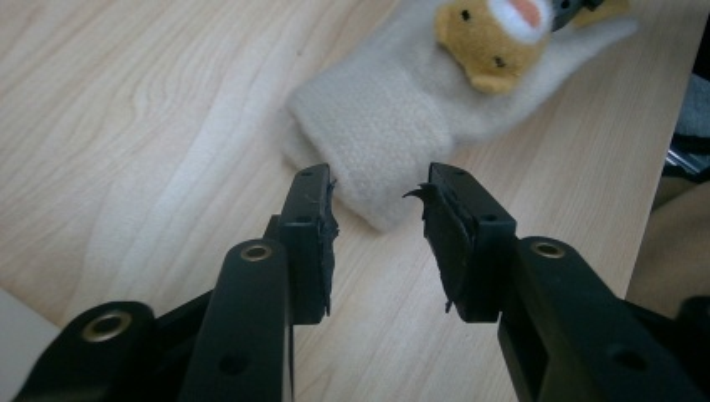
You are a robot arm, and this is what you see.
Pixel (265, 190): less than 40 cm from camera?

yes

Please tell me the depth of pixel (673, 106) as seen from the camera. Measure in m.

about 0.260 m

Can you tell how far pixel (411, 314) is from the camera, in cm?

about 17.6 cm

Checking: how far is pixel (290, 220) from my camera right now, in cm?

about 8.1 cm

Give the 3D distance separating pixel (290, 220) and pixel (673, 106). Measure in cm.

about 31.3 cm

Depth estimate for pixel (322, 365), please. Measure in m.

about 0.160 m

